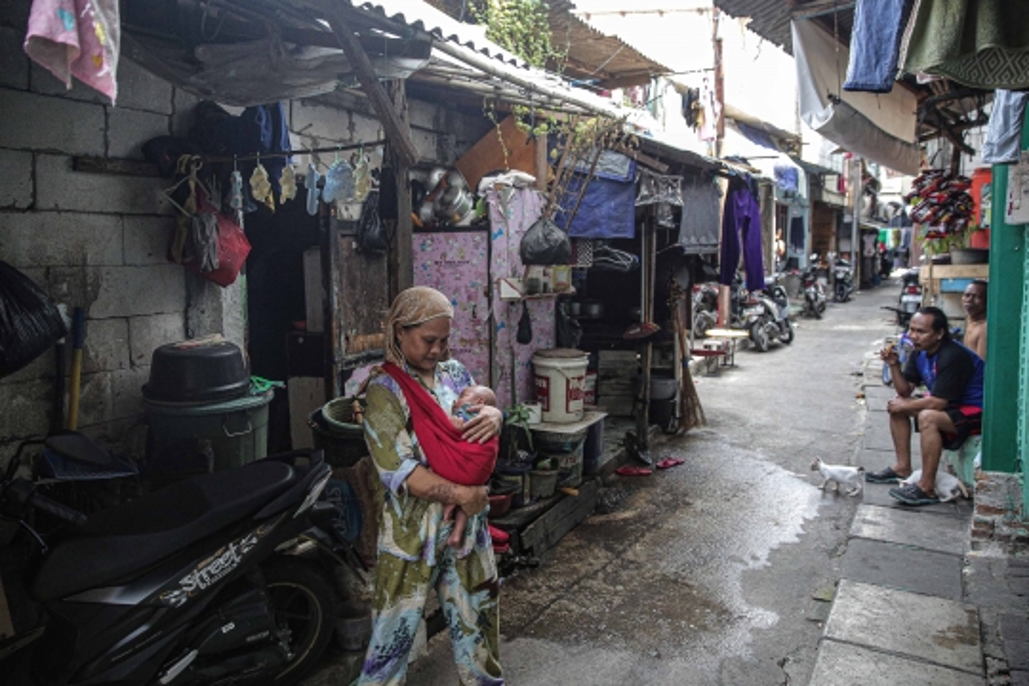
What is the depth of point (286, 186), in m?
5.250
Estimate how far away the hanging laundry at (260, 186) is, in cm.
514.5
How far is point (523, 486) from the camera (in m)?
6.145
